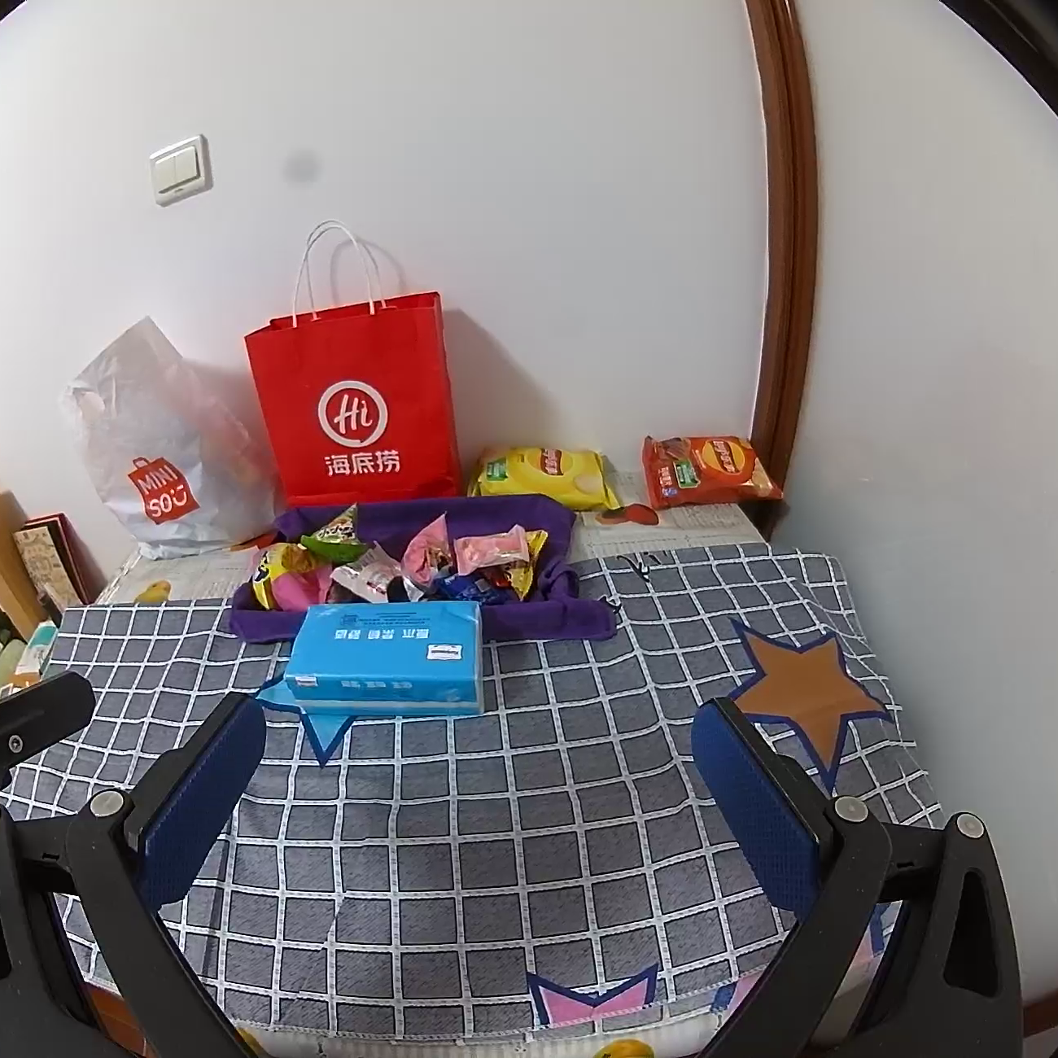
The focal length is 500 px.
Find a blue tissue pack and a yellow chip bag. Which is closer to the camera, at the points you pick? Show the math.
Blue tissue pack: pixel (381, 659), depth: about 37.7 cm
Yellow chip bag: pixel (571, 479), depth: about 63.3 cm
Comparison: 37.7 < 63.3
Closer: blue tissue pack
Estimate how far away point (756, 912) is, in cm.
22.5
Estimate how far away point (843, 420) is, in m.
0.501
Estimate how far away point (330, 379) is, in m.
0.533
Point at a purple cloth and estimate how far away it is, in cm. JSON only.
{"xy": [553, 611], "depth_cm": 44.4}
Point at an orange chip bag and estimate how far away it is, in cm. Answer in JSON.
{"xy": [684, 468], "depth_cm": 63.4}
